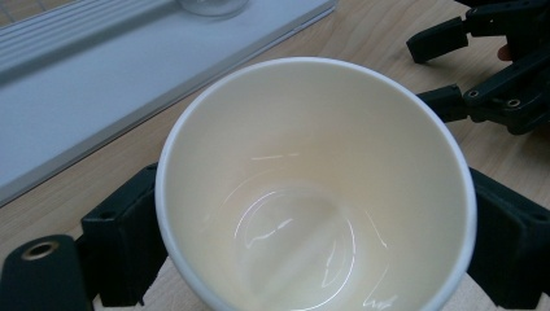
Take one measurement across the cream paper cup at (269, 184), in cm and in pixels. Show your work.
Actual span ≈ 8.0 cm
Edge pixels: (156, 184), (472, 184)
Span in the image = 472 - 156 = 316 px
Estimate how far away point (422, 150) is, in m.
0.084
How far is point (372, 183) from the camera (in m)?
0.100
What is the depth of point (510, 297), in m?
0.065
